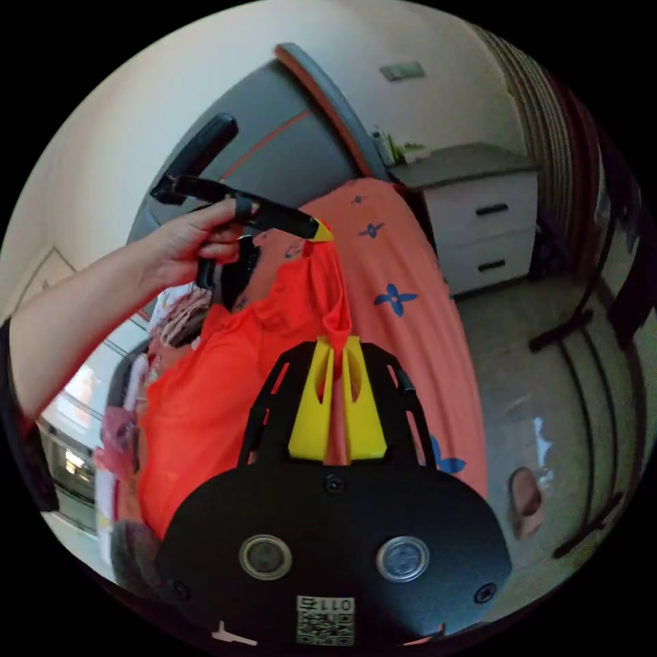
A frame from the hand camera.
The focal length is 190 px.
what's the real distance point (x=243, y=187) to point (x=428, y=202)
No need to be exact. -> It's about 24 inches.
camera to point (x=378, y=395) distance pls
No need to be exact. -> 3 inches, roughly.
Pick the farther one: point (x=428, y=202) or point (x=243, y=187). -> Farther: point (x=243, y=187)
